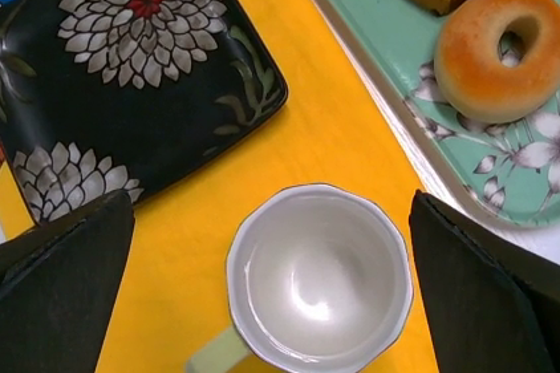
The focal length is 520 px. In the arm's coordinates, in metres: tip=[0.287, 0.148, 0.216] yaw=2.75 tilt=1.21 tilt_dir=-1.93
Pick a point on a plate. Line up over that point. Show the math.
Plate: pixel (128, 69)
Going straight down, the gripper lands at: (305, 267)
Error right in the image ~ -0.132 m
Error up in the image ~ 0.144 m
Image right, in the arm's axes = (cos(yaw), sin(yaw)) = (cos(2.75), sin(2.75)) = (-0.924, 0.382)
Image up, in the arm's axes = (-sin(yaw), cos(yaw)) = (-0.382, -0.924)
Move = error right * image right + error up * image up = -0.132 * (-0.924, 0.382) + 0.144 * (-0.382, -0.924) = (0.067, -0.183) m
Goal = tip + move = (0.287, 0.148) + (0.067, -0.183) = (0.354, -0.035) m
Distance to move = sqrt(0.067**2 + (-0.183)**2) = 0.195 m
Lined up to begin with (within 0.02 m)? 0.195 >= 0.02, so no
